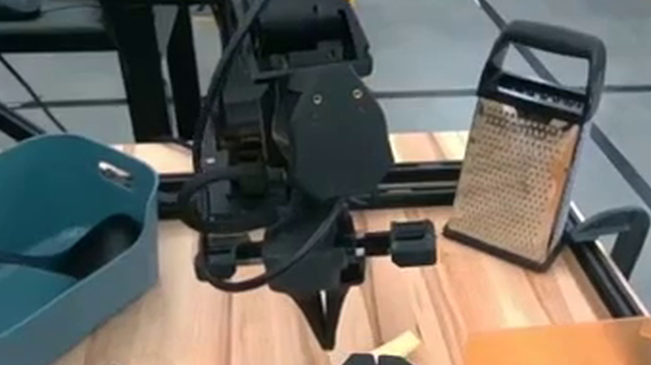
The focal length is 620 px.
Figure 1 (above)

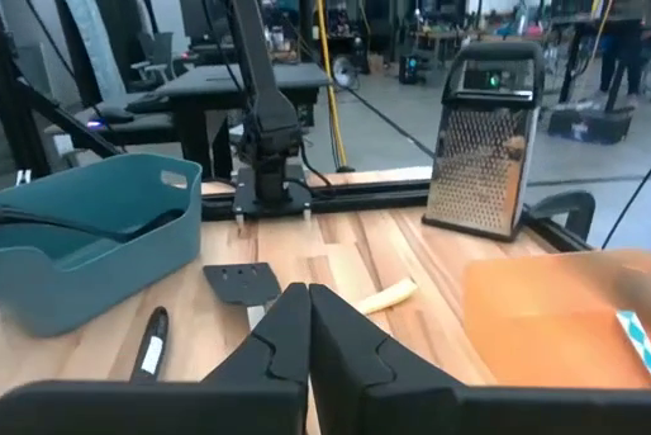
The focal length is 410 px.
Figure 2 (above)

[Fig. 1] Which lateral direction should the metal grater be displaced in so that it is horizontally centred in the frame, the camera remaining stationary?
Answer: left
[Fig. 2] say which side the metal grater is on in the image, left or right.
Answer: right
